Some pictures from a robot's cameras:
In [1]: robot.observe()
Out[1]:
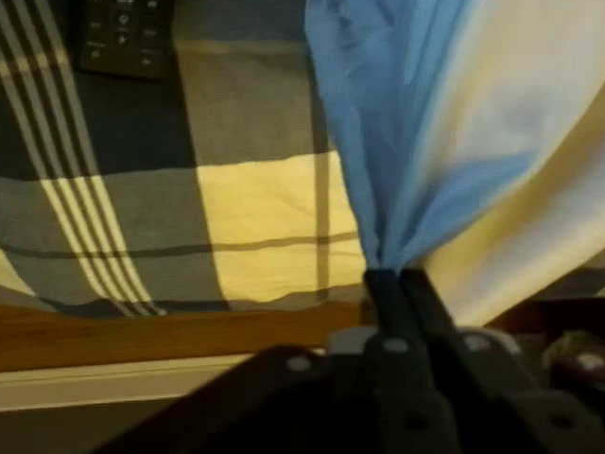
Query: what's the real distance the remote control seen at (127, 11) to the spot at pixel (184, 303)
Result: Somewhere around 10.3 inches.
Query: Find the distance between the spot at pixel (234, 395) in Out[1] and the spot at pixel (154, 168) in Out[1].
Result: Approximately 13.6 inches.
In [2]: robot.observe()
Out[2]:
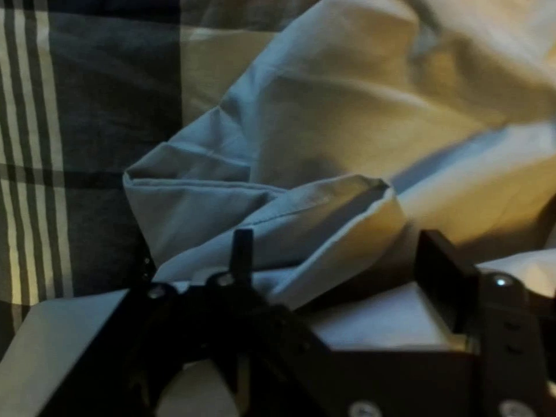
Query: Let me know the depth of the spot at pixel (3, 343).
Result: Looks like 9.8 inches.
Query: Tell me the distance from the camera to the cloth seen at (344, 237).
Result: 6.6 inches, roughly.
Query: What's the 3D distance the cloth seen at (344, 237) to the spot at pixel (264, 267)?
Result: I get 1.4 inches.
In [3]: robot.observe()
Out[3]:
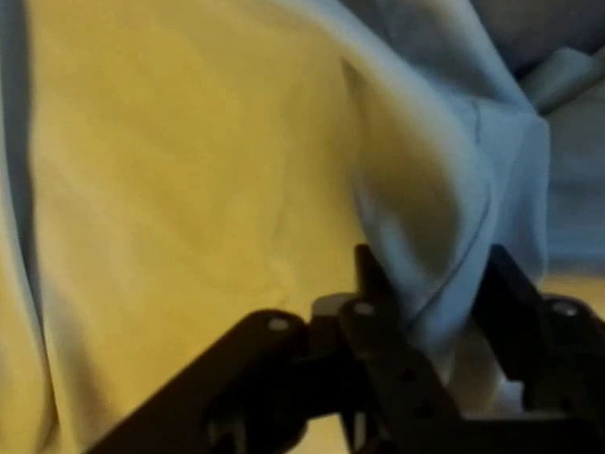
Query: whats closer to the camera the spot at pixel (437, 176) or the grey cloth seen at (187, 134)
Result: The spot at pixel (437, 176) is closer.
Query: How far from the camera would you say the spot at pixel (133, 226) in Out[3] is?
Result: It's 9.6 inches away.
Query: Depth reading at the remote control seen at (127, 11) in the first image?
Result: I'd estimate 13.7 inches.
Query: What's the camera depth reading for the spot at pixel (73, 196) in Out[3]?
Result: Somewhere near 9.6 inches.
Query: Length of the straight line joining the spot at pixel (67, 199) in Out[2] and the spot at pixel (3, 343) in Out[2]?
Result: Somewhere around 4.3 inches.
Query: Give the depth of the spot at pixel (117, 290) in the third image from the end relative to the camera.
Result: Roughly 20.8 inches.
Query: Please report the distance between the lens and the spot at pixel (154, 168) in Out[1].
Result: That's 17.3 inches.
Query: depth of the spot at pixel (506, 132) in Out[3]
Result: Somewhere near 6.2 inches.
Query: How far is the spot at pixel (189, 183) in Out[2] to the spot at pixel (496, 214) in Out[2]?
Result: About 5.4 inches apart.
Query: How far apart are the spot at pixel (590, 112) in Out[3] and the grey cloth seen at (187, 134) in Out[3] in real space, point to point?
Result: I'd say 5.3 inches.
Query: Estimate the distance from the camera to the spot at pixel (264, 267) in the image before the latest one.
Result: Estimated at 7.0 inches.
